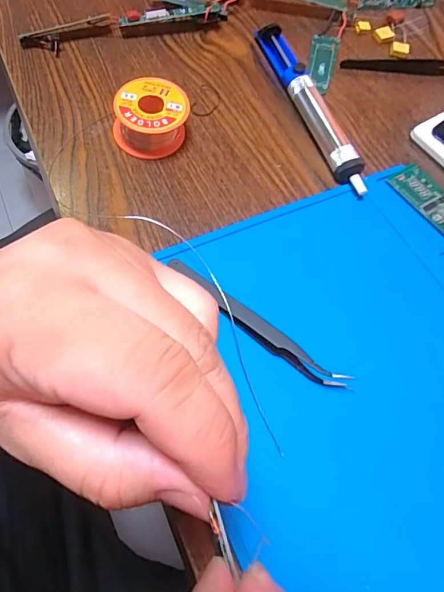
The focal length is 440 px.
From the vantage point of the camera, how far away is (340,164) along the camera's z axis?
0.333m

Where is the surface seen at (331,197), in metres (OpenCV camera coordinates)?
(0.069, -0.073, 0.331)

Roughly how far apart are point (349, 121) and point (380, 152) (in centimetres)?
3.4

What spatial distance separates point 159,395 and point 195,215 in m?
0.212

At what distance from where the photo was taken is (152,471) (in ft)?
0.418

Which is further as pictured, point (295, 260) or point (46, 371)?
point (295, 260)

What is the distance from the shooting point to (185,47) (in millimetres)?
371

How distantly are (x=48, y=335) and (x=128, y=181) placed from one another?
219 mm

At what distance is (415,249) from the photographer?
0.329 meters

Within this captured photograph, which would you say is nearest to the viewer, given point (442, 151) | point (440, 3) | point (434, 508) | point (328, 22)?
point (434, 508)

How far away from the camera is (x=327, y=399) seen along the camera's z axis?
0.936 feet

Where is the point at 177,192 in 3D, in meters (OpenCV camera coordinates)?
(-0.036, -0.077, 0.311)

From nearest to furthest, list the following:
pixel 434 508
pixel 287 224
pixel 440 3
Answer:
1. pixel 434 508
2. pixel 287 224
3. pixel 440 3

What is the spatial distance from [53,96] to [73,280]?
274 millimetres

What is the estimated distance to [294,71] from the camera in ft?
1.160

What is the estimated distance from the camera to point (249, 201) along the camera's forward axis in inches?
12.53

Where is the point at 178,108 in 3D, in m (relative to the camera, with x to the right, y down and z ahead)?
(-0.034, -0.135, 0.302)

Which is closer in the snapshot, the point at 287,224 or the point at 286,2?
the point at 287,224

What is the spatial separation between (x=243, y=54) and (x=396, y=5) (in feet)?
0.542

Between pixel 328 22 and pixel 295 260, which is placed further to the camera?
pixel 328 22

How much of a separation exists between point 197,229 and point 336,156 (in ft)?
0.373

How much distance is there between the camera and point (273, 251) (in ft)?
1.032

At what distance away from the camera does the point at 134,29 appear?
37.1 centimetres
